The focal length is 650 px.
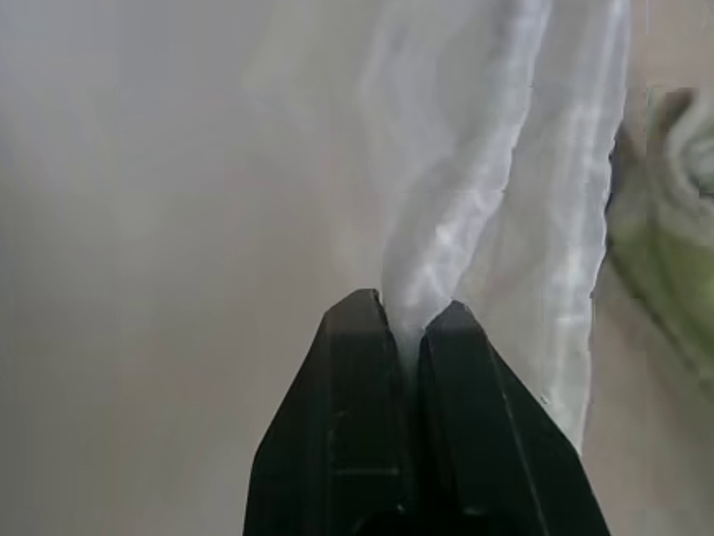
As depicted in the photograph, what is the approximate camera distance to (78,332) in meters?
0.13

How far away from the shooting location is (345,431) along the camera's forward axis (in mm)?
64

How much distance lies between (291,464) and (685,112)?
1.016 ft

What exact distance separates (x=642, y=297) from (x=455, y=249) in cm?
23.0

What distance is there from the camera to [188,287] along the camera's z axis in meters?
0.15

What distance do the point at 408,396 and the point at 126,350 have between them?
0.08m

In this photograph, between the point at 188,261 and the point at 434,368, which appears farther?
the point at 188,261

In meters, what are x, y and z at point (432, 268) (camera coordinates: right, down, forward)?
(0.010, 0.000, 0.088)

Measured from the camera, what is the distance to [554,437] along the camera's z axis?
0.07 m

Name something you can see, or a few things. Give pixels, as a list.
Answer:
- drawstring bag [503,188]

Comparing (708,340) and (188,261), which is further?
(708,340)

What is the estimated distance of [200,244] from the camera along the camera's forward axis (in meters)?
0.15

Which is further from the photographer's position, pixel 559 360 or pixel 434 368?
pixel 559 360

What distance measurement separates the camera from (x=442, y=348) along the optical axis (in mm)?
73

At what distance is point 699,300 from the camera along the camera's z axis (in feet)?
0.92

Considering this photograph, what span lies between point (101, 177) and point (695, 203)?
24.0 centimetres

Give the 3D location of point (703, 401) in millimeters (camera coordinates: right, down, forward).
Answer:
(145, 56, 277)

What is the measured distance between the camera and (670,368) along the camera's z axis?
27.2 centimetres
